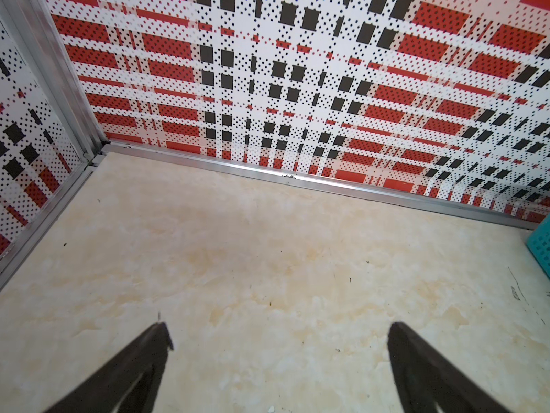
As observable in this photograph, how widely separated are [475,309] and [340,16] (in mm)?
450

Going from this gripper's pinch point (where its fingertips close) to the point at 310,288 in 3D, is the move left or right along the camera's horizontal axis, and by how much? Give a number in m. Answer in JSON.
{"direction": "right", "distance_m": 0.050}

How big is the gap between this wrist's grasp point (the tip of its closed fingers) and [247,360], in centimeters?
21.0

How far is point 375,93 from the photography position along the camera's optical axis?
37.9cm

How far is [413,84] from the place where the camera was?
0.365 metres

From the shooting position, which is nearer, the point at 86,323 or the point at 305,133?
the point at 86,323

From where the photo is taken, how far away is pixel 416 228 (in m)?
0.438

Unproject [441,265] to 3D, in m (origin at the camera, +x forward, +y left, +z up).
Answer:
(0.398, -0.287, -0.094)

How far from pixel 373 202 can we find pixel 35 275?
52.6 cm

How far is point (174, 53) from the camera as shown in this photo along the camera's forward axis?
0.342 meters

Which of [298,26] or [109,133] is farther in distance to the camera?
[109,133]

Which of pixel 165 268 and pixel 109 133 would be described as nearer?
pixel 165 268

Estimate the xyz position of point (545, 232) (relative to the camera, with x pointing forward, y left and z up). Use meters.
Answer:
(0.430, -0.505, -0.046)

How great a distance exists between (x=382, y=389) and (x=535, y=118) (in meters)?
0.486

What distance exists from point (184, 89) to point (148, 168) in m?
0.142

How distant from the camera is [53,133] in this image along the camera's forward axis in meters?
0.370

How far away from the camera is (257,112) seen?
41.2cm

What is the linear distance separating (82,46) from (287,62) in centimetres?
30.1

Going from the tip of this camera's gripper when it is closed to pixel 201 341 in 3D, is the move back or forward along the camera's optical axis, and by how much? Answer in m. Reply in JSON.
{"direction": "forward", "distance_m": 0.176}

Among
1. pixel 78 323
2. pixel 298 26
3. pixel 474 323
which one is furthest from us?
pixel 474 323

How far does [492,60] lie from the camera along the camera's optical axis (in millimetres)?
334

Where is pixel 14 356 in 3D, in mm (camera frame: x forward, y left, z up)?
(237, 266, -143)

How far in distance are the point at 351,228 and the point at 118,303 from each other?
357 mm

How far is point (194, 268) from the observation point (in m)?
0.319

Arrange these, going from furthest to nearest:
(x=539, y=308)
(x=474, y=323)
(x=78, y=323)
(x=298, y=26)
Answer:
(x=539, y=308)
(x=474, y=323)
(x=298, y=26)
(x=78, y=323)

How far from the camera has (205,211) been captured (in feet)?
1.240

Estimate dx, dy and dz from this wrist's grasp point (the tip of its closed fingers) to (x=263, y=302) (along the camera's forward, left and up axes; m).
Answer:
(0.214, 0.016, -0.069)
